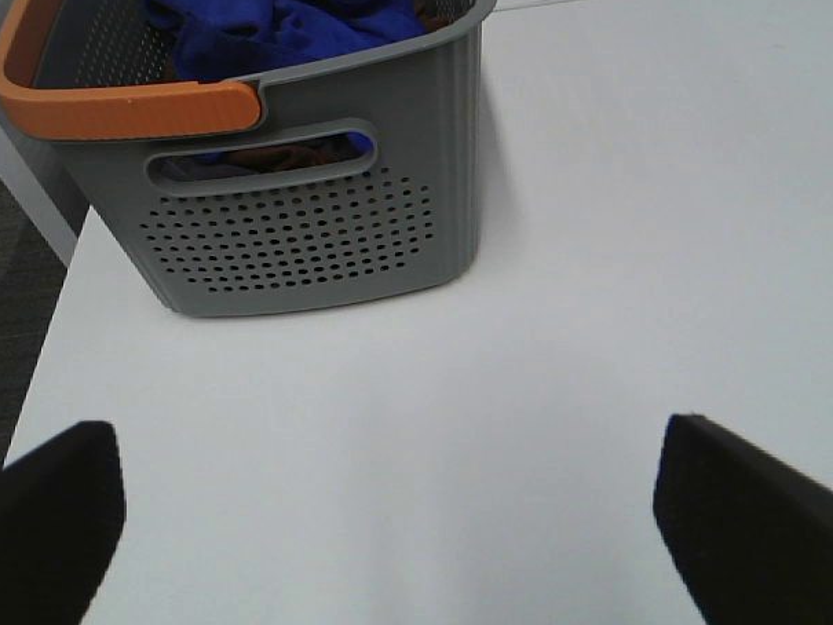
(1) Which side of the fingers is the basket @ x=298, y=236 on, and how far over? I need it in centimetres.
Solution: Left: 5.0 cm.
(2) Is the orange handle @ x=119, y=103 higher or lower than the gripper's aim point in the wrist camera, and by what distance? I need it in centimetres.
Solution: Up: 4.0 cm.
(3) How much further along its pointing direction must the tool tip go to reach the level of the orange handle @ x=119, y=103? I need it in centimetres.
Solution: Roughly 22.6 cm.
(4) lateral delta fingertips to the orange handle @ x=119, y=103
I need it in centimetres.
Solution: Left: 12.2 cm.
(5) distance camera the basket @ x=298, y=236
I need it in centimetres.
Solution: Roughly 40.1 cm.
